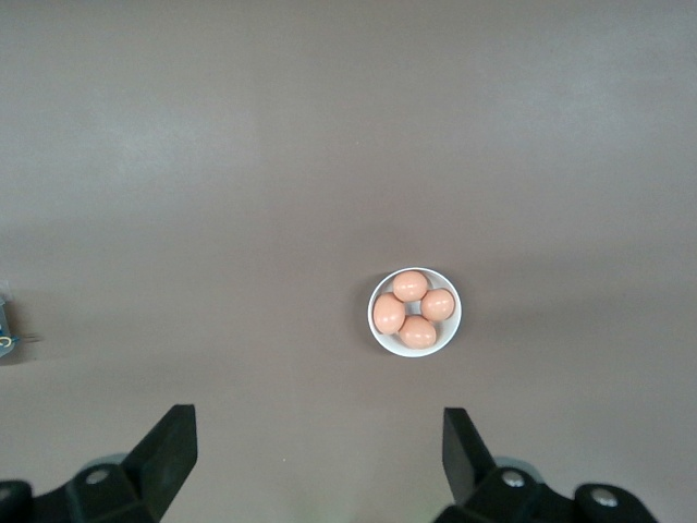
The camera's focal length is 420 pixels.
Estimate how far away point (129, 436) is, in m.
0.619
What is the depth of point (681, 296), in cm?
58.0
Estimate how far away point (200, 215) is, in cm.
56.3
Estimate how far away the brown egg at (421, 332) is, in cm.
52.8
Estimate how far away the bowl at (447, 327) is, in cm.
54.2
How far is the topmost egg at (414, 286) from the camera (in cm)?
51.9
